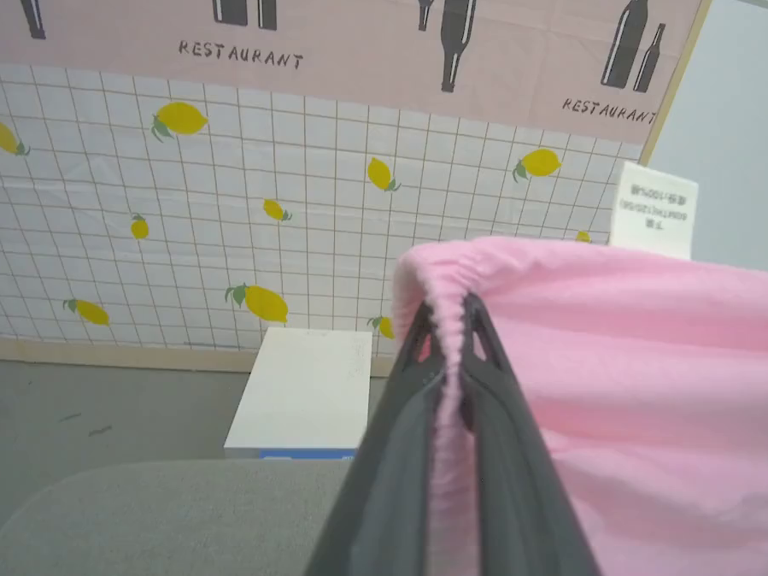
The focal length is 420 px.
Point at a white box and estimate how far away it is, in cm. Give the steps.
Position in the image: (301, 414)
Endpoints: (244, 391), (368, 398)
Size in pixels = sqrt((368 - 244)**2 + (398 - 391)**2) = 124 px
Actual size ~ 22.1 cm
Distance = focal length * actual size / size in pixels = 420 * 22.1 / 124 = 74.9 cm
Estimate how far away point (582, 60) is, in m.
0.661
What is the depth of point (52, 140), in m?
0.637
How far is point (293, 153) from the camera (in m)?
0.692
